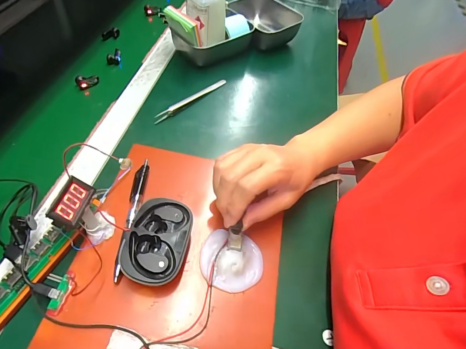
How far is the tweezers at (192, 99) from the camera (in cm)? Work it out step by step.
Edges: (154, 123), (225, 80)
Actual size across the line of sight ≈ 13.1 cm
Size in pixels = √((225 − 154)² + (123 − 80)²) = 83 px
Focal length ≈ 290 px
Depth = focal length × actual size / size in pixels = 290 × 13.1 / 83 = 45.8 cm
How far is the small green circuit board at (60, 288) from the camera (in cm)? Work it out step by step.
Edges: (55, 274), (55, 310)
Actual size across the line of sight ≈ 3.4 cm
Size in pixels = 310 − 274 = 36 px
Depth = focal length × actual size / size in pixels = 290 × 3.4 / 36 = 27.4 cm
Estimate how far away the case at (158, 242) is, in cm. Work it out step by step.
Edges: (167, 199), (143, 285)
Actual size across the line of sight ≈ 9.0 cm
Size in pixels = √((167 − 143)² + (285 − 199)²) = 89 px
Depth = focal length × actual size / size in pixels = 290 × 9.0 / 89 = 29.3 cm
